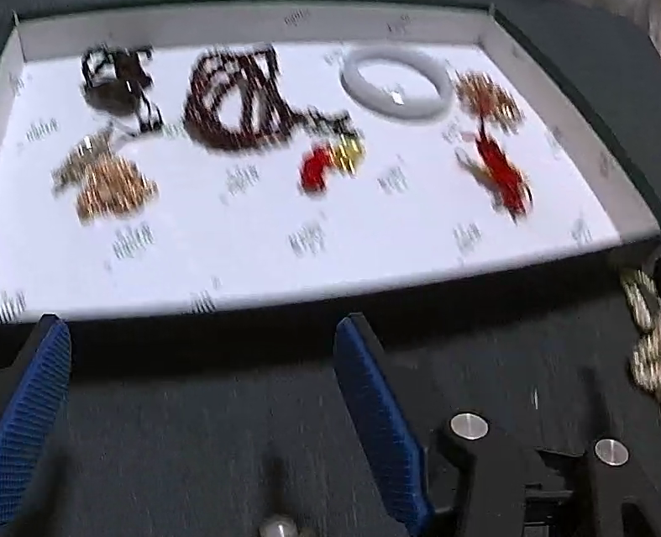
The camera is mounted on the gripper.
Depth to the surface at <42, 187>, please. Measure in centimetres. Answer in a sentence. The surface at <42, 187> lies at roughly 20.3 cm from the camera.
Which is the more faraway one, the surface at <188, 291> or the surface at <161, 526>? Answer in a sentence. When the surface at <188, 291> and the surface at <161, 526> are compared by camera distance, the farther is the surface at <188, 291>.
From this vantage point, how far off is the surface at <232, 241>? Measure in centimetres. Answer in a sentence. The distance from the camera to the surface at <232, 241> is 20.7 cm.
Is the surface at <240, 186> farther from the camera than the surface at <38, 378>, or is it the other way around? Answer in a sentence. Of the surface at <240, 186> and the surface at <38, 378>, the one with the larger depth is the surface at <240, 186>.
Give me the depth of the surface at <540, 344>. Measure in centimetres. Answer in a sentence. Seen from the camera, the surface at <540, 344> lies at a depth of 20.9 cm.
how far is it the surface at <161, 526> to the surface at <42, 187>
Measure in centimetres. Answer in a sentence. The real-world distance between the surface at <161, 526> and the surface at <42, 187> is approximately 15.4 cm.
